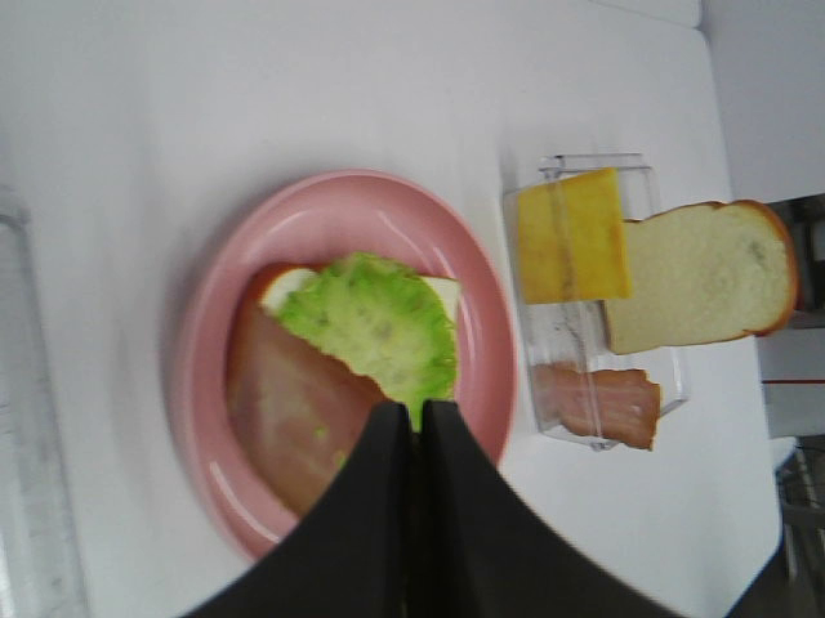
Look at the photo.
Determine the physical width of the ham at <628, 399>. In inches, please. roughly 1.6 inches
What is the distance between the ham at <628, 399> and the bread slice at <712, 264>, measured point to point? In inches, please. ~5.5 inches
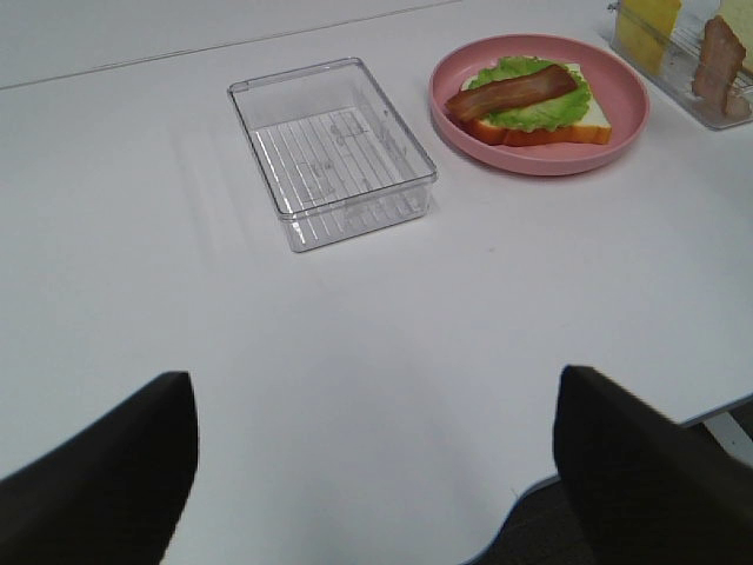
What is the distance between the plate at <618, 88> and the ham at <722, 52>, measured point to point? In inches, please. ~3.6 inches
